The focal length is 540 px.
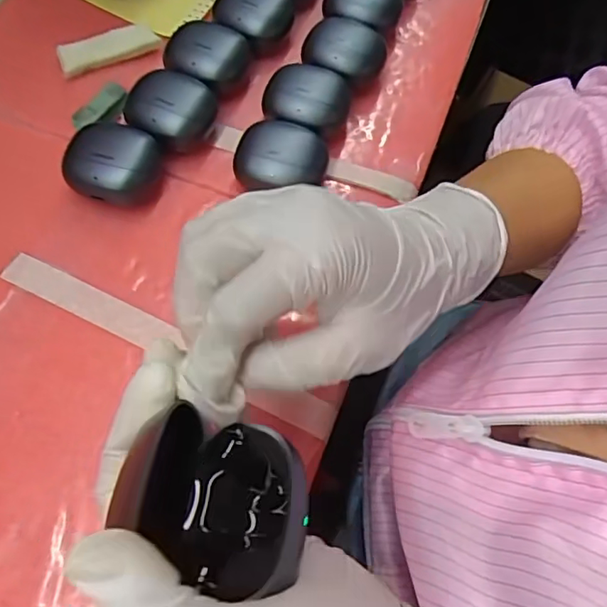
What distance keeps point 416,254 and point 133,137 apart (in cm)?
20.3

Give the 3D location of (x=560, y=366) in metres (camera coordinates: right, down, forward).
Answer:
(0.091, 0.022, 0.192)

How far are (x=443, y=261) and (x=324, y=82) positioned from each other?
0.607 ft

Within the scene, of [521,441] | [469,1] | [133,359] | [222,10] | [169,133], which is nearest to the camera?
[521,441]

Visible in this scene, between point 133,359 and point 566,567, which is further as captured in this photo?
point 133,359

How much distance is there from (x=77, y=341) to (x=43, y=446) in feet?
0.19

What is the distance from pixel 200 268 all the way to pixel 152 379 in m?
0.04

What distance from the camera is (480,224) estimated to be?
244 mm

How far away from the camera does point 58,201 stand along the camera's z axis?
33.6 cm

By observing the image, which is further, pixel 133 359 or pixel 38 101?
pixel 38 101

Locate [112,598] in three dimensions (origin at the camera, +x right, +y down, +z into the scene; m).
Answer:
(-0.047, 0.072, 0.130)

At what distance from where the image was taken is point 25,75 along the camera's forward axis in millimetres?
371

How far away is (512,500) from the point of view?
19.7 cm

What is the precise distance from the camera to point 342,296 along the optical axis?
19.2 cm

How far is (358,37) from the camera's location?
370 mm

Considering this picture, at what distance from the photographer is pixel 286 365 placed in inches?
7.68

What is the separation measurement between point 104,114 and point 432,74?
0.771 ft

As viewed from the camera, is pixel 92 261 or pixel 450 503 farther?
pixel 92 261

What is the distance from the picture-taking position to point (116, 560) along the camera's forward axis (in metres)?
0.13

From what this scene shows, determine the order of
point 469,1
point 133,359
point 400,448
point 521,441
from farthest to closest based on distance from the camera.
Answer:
1. point 469,1
2. point 133,359
3. point 400,448
4. point 521,441

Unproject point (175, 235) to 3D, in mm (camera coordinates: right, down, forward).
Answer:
(-79, -42, 327)

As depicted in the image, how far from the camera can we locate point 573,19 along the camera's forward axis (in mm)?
1161

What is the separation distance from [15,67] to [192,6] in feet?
0.45
